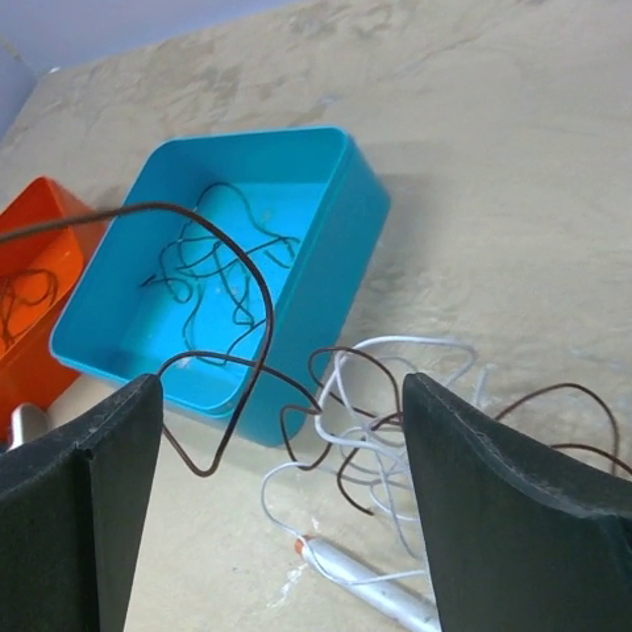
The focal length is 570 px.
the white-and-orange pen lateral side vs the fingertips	Right
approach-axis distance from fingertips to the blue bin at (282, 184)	27 cm
